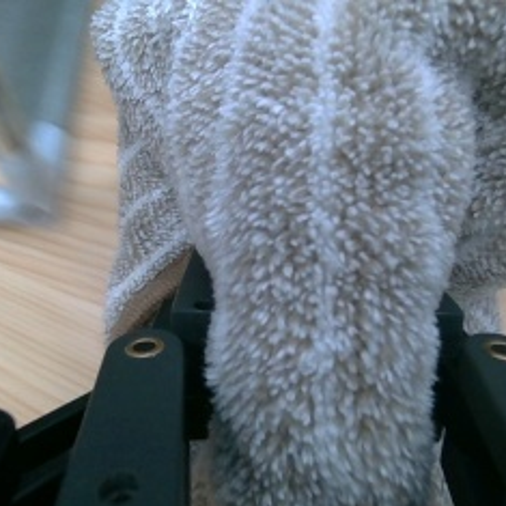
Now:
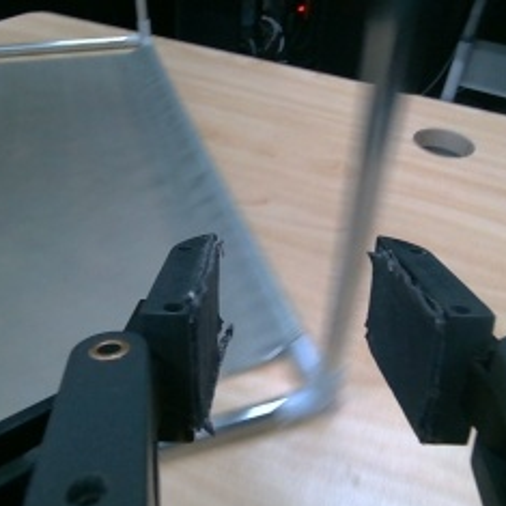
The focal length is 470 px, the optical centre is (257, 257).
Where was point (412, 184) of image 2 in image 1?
out of view
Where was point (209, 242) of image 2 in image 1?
moved
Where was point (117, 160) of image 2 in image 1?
out of view
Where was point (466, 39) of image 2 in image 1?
out of view
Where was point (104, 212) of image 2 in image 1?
out of view
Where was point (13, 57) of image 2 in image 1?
out of view
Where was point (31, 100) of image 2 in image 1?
out of view
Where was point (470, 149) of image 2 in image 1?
out of view
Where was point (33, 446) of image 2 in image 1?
on the gripper
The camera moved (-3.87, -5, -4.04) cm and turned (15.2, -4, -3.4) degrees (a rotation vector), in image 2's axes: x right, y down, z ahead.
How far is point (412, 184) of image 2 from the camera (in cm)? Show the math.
Same point in image 1: out of view, so can't triangulate
Estimated depth ≈ 33.8 cm
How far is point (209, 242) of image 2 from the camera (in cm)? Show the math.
Same point in image 1: it moved, so can't triangulate
Estimated depth ≈ 10.1 cm
